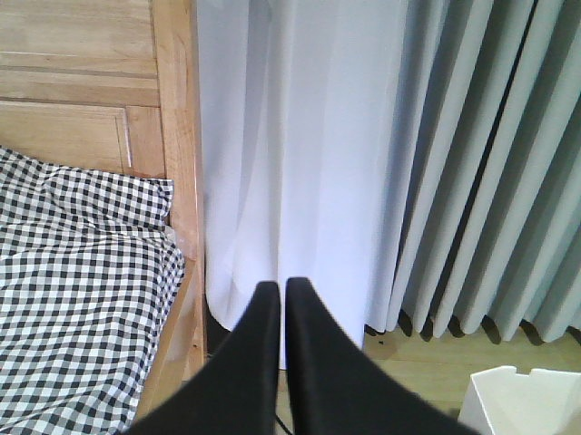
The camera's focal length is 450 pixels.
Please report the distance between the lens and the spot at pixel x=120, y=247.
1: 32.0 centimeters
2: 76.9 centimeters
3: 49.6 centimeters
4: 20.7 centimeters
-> 2: 76.9 centimeters
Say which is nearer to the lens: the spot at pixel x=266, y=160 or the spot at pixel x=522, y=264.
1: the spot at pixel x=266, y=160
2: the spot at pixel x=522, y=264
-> 1: the spot at pixel x=266, y=160
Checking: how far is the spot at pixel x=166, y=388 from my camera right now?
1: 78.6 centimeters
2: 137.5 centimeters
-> 1: 78.6 centimeters
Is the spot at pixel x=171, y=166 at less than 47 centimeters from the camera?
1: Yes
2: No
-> 2: No
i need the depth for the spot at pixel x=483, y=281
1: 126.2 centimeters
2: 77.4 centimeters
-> 1: 126.2 centimeters
